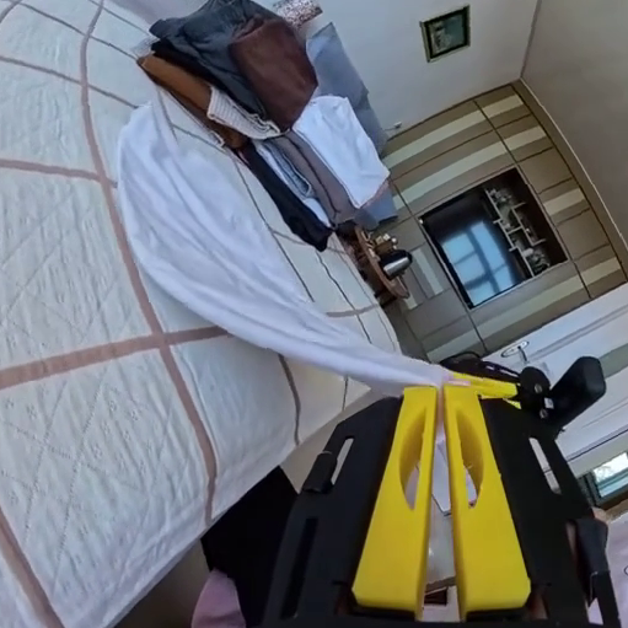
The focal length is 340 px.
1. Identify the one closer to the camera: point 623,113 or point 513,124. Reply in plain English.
It looks like point 623,113 is nearer.
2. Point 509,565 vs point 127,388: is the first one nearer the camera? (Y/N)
Y
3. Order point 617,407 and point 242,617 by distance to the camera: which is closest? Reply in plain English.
Point 242,617 is nearer.
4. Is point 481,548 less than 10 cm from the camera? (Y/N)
Y
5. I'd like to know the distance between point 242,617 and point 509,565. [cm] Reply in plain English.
I get 54.2 cm.
